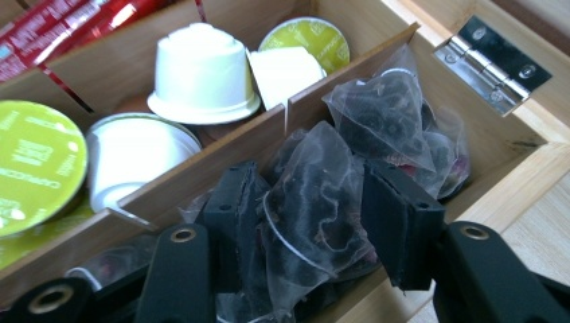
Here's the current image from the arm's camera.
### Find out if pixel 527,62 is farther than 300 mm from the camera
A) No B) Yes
A

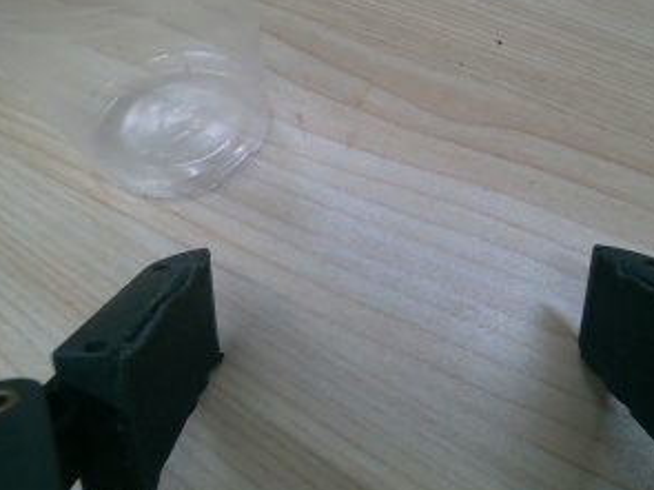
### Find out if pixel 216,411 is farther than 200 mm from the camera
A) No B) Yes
A

